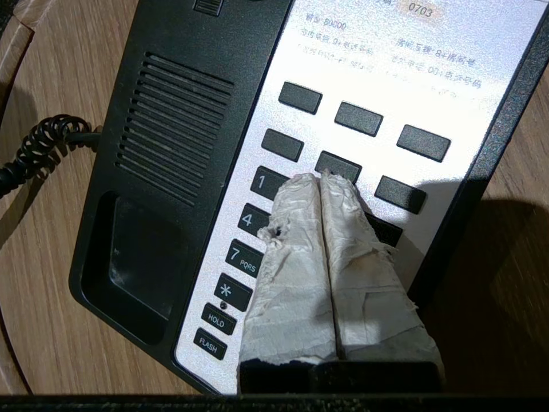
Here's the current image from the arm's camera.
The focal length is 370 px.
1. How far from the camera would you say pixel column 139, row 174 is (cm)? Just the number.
16.3
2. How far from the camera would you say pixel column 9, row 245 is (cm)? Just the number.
23.7
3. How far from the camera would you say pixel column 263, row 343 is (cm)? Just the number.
7.2
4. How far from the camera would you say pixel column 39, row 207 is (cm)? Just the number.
22.6
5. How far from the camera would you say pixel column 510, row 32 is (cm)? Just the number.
10.0
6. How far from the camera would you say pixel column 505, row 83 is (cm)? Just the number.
10.1
